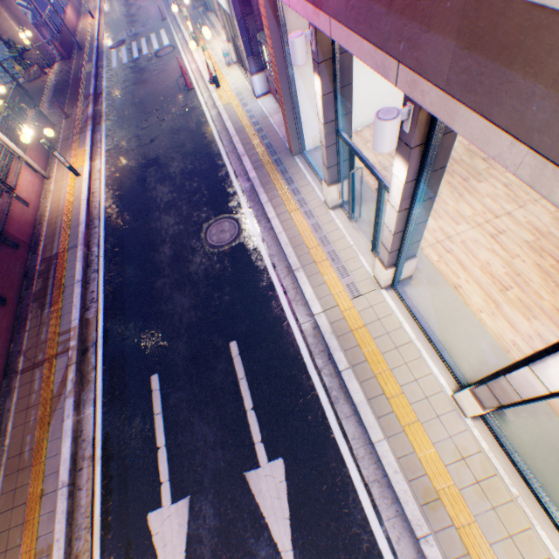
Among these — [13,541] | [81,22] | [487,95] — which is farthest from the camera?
[81,22]

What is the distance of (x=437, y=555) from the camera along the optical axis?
426 centimetres

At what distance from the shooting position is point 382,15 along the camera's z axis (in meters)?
2.98

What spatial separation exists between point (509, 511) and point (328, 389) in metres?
3.23

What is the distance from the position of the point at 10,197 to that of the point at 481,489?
1576 centimetres

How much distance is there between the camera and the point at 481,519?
14.3 ft

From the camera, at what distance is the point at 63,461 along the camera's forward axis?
6.18 meters

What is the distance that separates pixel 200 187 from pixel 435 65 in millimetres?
8918

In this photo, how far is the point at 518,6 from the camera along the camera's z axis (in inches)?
70.7

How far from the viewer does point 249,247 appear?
27.3 feet

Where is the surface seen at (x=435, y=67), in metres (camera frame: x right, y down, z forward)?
(1.45, -1.97, 2.60)

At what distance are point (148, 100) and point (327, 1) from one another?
47.3 feet

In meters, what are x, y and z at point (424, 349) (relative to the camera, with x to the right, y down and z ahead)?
(2.96, 1.44, 5.72)

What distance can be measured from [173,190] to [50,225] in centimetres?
498

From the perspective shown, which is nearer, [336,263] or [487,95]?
[487,95]

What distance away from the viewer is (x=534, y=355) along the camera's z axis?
3146 millimetres

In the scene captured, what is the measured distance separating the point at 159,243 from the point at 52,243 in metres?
4.34

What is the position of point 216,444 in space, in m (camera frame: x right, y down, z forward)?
(-1.33, 3.47, 5.88)

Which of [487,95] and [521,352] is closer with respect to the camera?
[487,95]

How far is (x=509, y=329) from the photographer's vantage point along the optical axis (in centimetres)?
558

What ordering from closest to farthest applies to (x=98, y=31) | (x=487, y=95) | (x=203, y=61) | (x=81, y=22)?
(x=487, y=95) → (x=203, y=61) → (x=98, y=31) → (x=81, y=22)

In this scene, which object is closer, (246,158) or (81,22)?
(246,158)

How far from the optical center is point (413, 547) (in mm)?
4492
